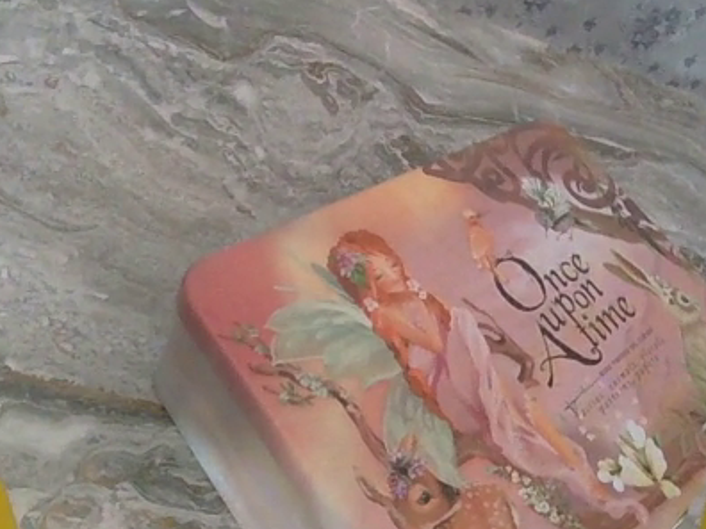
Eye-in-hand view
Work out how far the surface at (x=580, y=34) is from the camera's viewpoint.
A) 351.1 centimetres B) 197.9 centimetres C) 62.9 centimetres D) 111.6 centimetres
C)
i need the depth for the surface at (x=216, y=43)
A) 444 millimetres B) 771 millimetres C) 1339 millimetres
A)
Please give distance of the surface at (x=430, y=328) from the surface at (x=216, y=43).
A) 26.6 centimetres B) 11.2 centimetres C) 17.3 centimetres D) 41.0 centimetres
A)
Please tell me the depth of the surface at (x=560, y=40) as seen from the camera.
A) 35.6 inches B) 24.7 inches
B)
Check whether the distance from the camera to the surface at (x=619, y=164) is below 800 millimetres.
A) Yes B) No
A)
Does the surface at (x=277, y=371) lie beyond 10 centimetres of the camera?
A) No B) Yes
B)
